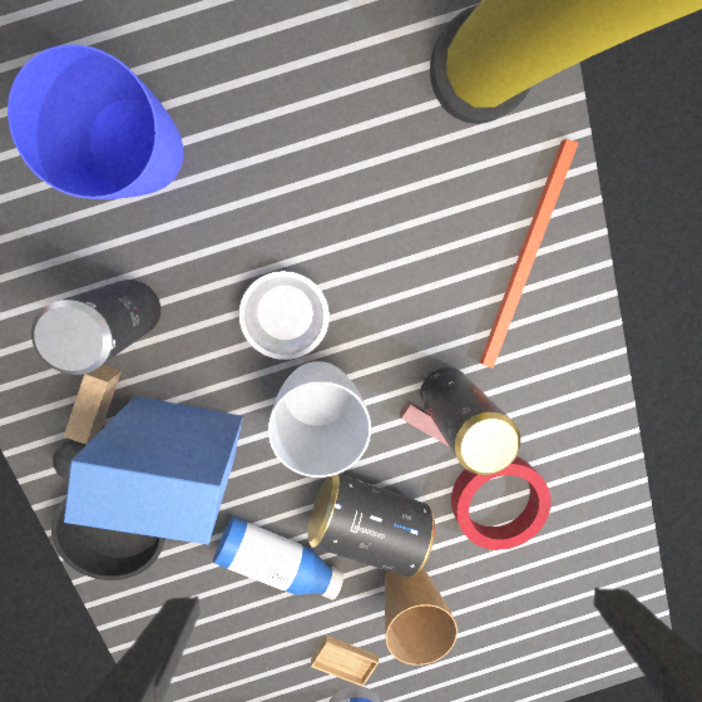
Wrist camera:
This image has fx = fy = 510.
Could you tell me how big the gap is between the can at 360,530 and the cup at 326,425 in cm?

3.6

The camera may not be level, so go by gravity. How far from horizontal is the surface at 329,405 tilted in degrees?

0

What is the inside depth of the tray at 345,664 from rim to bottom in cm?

0.8

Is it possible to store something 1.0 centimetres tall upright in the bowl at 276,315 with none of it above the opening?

yes

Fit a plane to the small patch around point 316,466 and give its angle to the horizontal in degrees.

89

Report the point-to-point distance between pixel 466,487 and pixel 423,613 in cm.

15.2

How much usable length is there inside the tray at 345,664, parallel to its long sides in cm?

6.4

